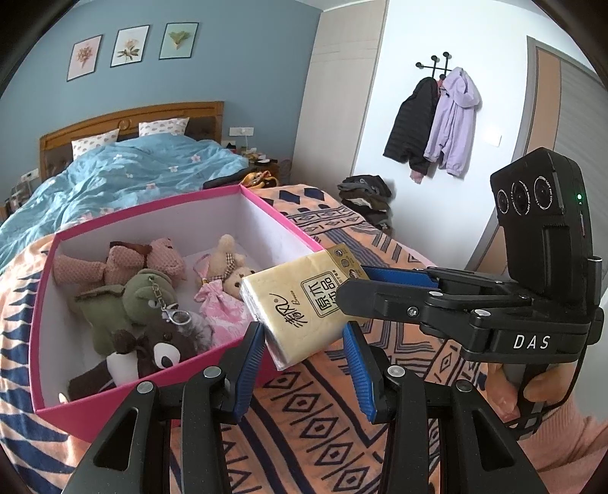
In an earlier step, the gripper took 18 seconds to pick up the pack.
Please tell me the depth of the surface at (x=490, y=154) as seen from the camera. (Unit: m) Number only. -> 0.918
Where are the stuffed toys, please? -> The stuffed toys are in the box with the pink rim.
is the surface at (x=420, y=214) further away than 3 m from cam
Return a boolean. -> False
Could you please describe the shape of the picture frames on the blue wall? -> The picture frames are rectangular.
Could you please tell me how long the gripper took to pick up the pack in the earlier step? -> The gripper took 18 seconds to pick up the pack.
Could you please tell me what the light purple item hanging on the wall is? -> A hooded jacket
